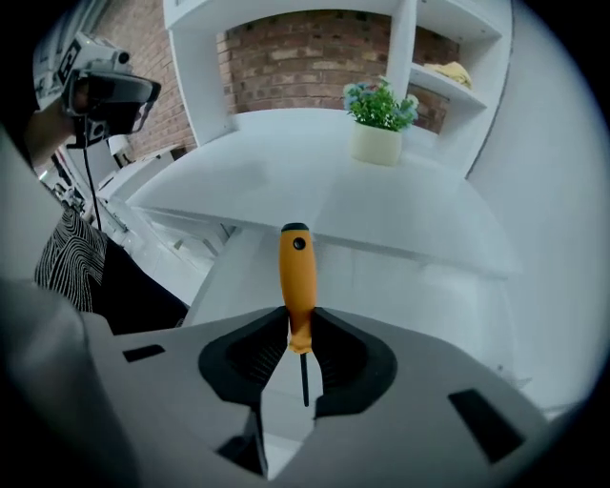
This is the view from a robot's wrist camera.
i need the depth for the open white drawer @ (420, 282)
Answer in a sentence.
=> The distance between the lens and the open white drawer @ (420, 282) is 23.5 cm.
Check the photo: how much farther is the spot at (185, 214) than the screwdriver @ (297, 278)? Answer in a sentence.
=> The offset in depth of the spot at (185, 214) relative to the screwdriver @ (297, 278) is 10.5 cm.
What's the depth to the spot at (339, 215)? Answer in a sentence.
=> Seen from the camera, the spot at (339, 215) lies at a depth of 18.4 cm.
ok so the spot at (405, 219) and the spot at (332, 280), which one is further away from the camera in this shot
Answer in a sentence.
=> Given the spot at (405, 219) and the spot at (332, 280), the farther one from the lens is the spot at (332, 280).
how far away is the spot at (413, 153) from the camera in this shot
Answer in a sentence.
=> Seen from the camera, the spot at (413, 153) lies at a depth of 36.3 cm.
